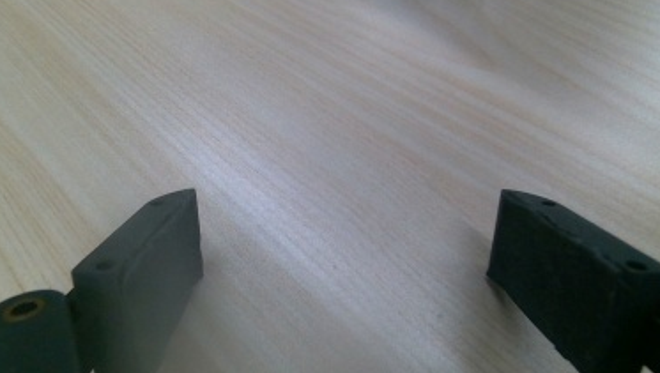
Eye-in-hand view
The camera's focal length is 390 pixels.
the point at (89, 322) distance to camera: 5.9 cm
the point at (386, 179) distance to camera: 12.3 cm
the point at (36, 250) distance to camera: 10.6 cm
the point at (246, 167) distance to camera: 12.3 cm
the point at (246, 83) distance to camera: 14.1 cm
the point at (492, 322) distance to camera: 10.3 cm
